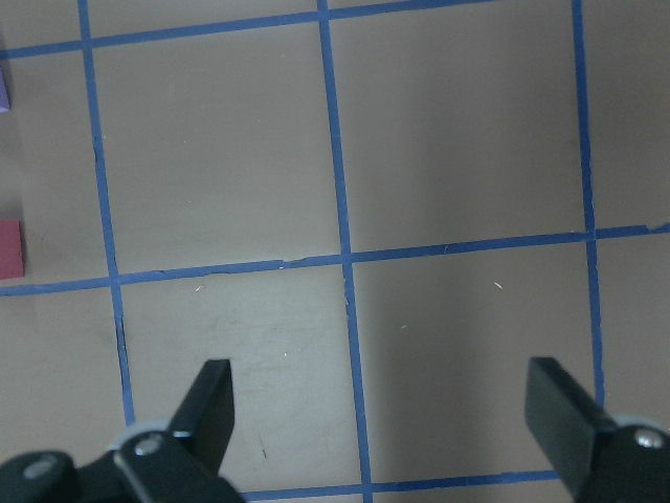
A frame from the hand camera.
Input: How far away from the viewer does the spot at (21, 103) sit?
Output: 0.497 meters, roughly.
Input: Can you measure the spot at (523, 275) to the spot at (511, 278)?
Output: roughly 0.013 meters
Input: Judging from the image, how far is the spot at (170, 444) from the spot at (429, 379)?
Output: Roughly 0.425 meters in a straight line.
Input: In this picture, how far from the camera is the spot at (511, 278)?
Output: 0.486 meters from the camera.
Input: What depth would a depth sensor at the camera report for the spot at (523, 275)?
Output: Estimated at 0.485 meters.
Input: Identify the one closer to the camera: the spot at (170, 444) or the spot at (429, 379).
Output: The spot at (170, 444) is in front.
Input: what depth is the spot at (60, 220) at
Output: It's 0.503 meters away.
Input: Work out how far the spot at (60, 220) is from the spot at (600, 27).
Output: 0.570 meters or so.
